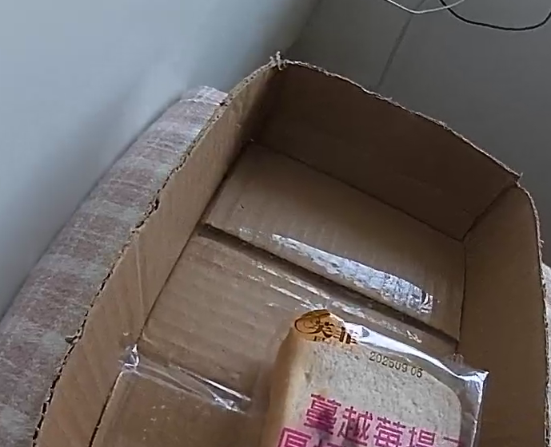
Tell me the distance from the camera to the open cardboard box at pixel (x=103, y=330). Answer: 15.5cm
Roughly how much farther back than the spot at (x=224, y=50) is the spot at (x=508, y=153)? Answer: 27.8cm
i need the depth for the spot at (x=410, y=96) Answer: 67.1cm
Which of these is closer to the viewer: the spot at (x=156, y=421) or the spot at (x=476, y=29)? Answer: the spot at (x=156, y=421)
